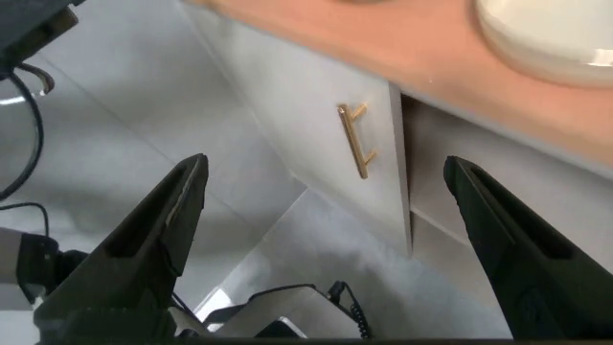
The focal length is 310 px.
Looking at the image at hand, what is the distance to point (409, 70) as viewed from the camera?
9.67 inches

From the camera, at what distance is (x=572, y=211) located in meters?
0.492

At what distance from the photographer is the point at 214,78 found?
24.64 inches

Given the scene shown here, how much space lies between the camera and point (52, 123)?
48.9 cm

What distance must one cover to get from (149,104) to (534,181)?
68.5 cm

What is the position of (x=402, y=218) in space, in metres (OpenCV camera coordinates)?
(0.157, 0.074, 0.519)

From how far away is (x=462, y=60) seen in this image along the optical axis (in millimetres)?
230

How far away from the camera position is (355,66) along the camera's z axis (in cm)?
28.2

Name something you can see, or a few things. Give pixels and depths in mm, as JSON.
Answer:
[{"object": "brass handle", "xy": [356, 142], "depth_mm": 366}, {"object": "shallow cream dish", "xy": [561, 34], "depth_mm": 203}]

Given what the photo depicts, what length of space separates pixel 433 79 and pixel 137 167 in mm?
576

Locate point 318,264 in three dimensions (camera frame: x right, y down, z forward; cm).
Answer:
(3.7, 29.1, 101.0)

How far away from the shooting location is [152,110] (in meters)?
0.582

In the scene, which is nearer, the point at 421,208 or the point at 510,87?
the point at 510,87

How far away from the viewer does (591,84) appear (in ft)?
0.608

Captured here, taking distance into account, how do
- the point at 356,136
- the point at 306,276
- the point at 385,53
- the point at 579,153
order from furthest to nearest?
the point at 306,276 → the point at 356,136 → the point at 385,53 → the point at 579,153

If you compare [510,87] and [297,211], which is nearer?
[510,87]

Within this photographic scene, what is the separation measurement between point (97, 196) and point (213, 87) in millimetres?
304

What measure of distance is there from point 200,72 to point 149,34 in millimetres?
109
